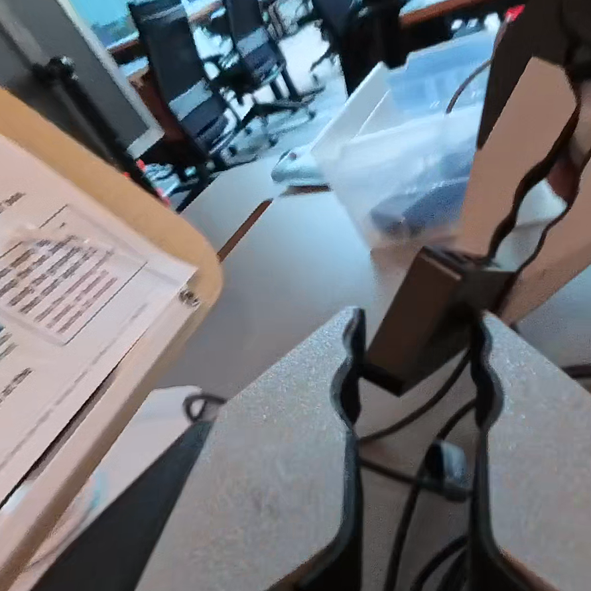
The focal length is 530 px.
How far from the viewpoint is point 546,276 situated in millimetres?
185

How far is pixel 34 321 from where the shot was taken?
0.32 metres

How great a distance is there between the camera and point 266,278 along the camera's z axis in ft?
1.80

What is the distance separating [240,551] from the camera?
0.233ft

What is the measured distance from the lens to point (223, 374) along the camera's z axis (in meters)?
0.44

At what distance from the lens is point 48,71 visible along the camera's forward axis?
871 millimetres

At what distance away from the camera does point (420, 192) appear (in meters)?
0.44

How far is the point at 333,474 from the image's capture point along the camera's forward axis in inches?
3.18

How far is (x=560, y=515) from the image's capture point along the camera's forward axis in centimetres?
6.6
